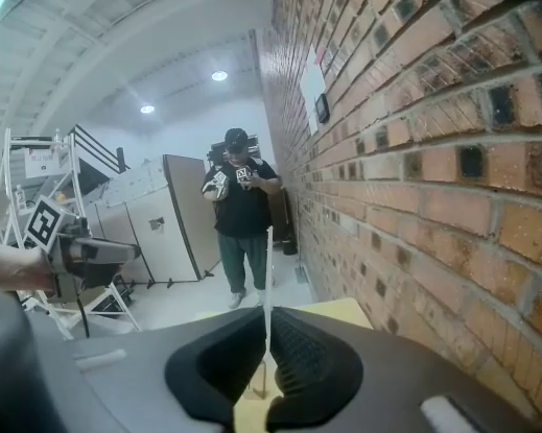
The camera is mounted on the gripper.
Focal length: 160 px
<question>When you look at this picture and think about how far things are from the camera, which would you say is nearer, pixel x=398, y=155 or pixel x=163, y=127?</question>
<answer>pixel x=398, y=155</answer>
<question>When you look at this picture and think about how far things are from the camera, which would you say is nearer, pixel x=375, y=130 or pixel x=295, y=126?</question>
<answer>pixel x=375, y=130</answer>
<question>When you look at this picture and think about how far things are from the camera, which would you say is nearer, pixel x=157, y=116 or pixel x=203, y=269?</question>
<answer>pixel x=203, y=269</answer>
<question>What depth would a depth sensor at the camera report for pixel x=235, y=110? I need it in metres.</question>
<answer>5.06</answer>
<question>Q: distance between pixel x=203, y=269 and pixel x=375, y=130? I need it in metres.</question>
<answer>2.50</answer>
